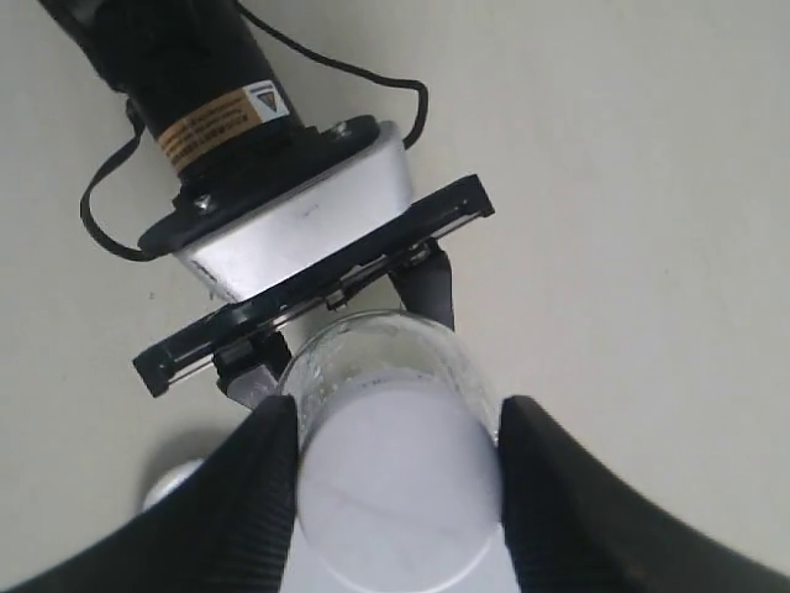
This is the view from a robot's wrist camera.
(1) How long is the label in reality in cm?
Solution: Around 5.0 centimetres long.
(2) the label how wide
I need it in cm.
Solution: Around 1.5 centimetres, I'd say.
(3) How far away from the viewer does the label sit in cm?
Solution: Roughly 23.2 centimetres.
